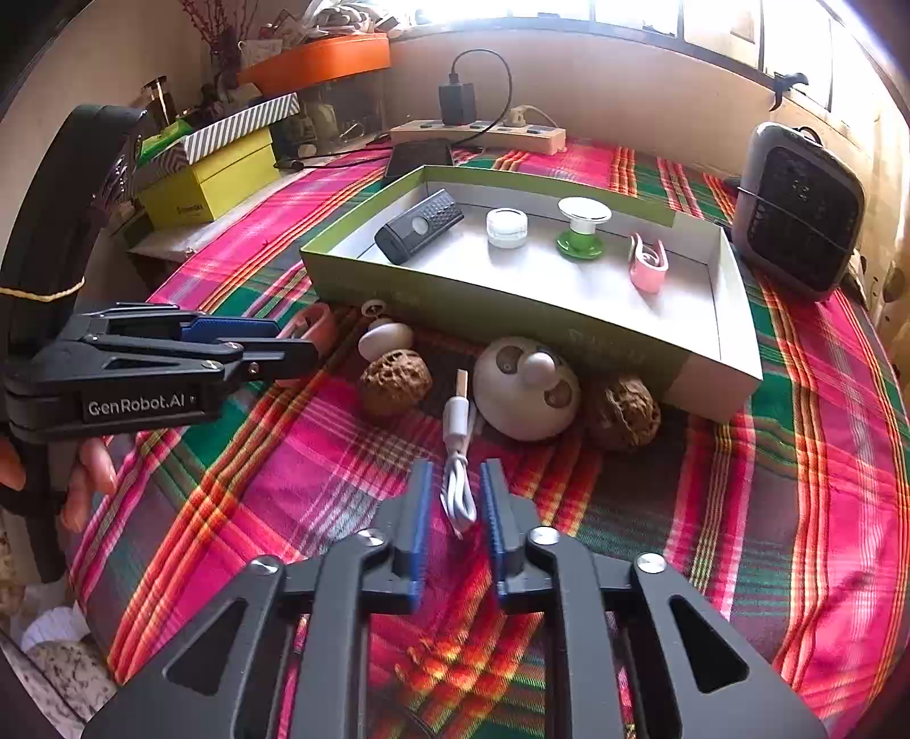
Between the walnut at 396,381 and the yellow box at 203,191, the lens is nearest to the walnut.
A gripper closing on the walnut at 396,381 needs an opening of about 3 cm.
